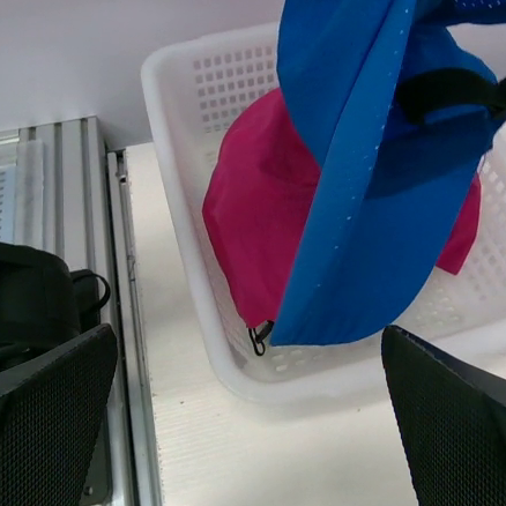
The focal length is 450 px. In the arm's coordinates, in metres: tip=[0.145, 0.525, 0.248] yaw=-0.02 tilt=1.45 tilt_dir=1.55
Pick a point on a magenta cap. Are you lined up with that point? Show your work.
Magenta cap: pixel (254, 221)
Going straight down, the gripper lands at: (258, 462)
Offset right in the image ≈ 0.000 m
Offset up in the image ≈ 0.134 m
Image right, in the arm's axes = (cos(yaw), sin(yaw)) = (cos(-0.02), sin(-0.02)) = (1.000, -0.020)
Image up, in the arm's axes = (-sin(yaw), cos(yaw)) = (0.020, 1.000)
Move = offset right × image right + offset up × image up = 0.000 × (1.000, -0.020) + 0.134 × (0.020, 1.000) = (0.003, 0.134) m
New position = tip + move = (0.145, 0.525) + (0.003, 0.134) = (0.148, 0.659) m
Length of the move = √(0.003² + 0.134²) = 0.134 m
Lined up (within 0.02 m)? 0.134 ≥ 0.02, so no
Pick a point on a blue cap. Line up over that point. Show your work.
Blue cap: pixel (388, 173)
Going straight down, the gripper lands at: (258, 462)
Offset right in the image ≈ 0.074 m
Offset up in the image ≈ 0.111 m
Image right, in the arm's axes = (cos(yaw), sin(yaw)) = (cos(-0.02), sin(-0.02)) = (1.000, -0.020)
Image up, in the arm's axes = (-sin(yaw), cos(yaw)) = (0.020, 1.000)
Move = offset right × image right + offset up × image up = 0.074 × (1.000, -0.020) + 0.111 × (0.020, 1.000) = (0.076, 0.110) m
New position = tip + move = (0.145, 0.525) + (0.076, 0.110) = (0.221, 0.635) m
Length of the move = √(0.076² + 0.110²) = 0.134 m
Lined up before the move (within 0.02 m)? 0.134 ≥ 0.02, so no
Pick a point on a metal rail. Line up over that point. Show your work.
Metal rail: pixel (73, 208)
Going straight down, the gripper lands at: (258, 462)
Offset right in the image ≈ -0.187 m
Offset up in the image ≈ 0.243 m
Image right, in the arm's axes = (cos(yaw), sin(yaw)) = (cos(-0.02), sin(-0.02)) = (1.000, -0.020)
Image up, in the arm's axes = (-sin(yaw), cos(yaw)) = (0.020, 1.000)
Move = offset right × image right + offset up × image up = -0.187 × (1.000, -0.020) + 0.243 × (0.020, 1.000) = (-0.182, 0.247) m
New position = tip + move = (0.145, 0.525) + (-0.182, 0.247) = (-0.037, 0.772) m
Length of the move = √((-0.182)² + 0.247²) = 0.307 m
Lined up before the move (within 0.02 m)? 0.307 ≥ 0.02, so no
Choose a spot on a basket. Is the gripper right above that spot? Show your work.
Basket: pixel (214, 347)
Going straight down, the gripper lands at: (258, 462)
Offset right in the image ≈ -0.025 m
Offset up in the image ≈ 0.048 m
Image right, in the arm's axes = (cos(yaw), sin(yaw)) = (cos(-0.02), sin(-0.02)) = (1.000, -0.020)
Image up, in the arm's axes = (-sin(yaw), cos(yaw)) = (0.020, 1.000)
Move = offset right × image right + offset up × image up = -0.025 × (1.000, -0.020) + 0.048 × (0.020, 1.000) = (-0.024, 0.049) m
New position = tip + move = (0.145, 0.525) + (-0.024, 0.049) = (0.121, 0.574) m
Length of the move = √((-0.024)² + 0.049²) = 0.055 m
Lined up (within 0.02 m)? 0.055 ≥ 0.02, so no
